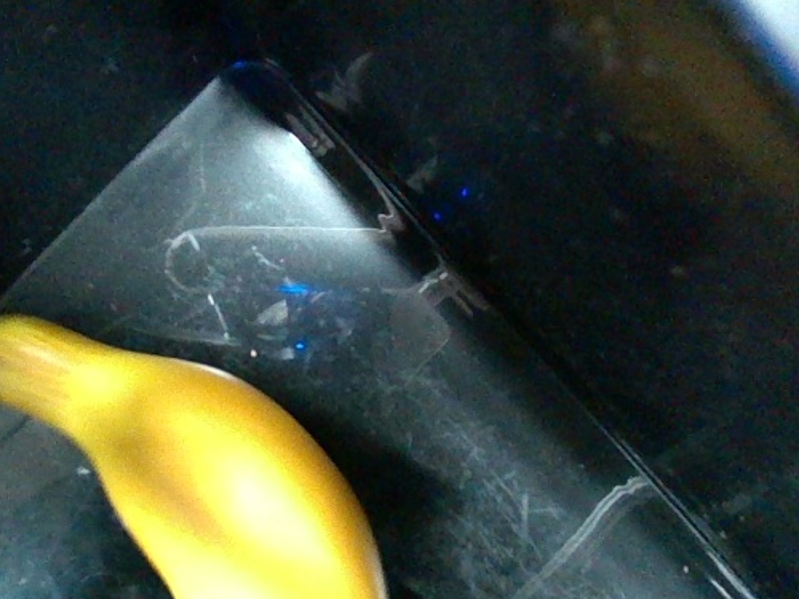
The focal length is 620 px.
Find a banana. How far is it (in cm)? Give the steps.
Pixel: (238, 510)
Opposite edges: (148, 557), (309, 436)
Apparent size = √((309 − 148)² + (557 − 436)²) = 201 px
Real size ≈ 3.5 cm
Distance from the camera = focal length × real size ÷ apparent size = 620 × 3.5 ÷ 201 = 10.8 cm
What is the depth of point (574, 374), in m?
0.139
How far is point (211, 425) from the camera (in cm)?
10.8
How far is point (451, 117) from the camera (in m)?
0.090
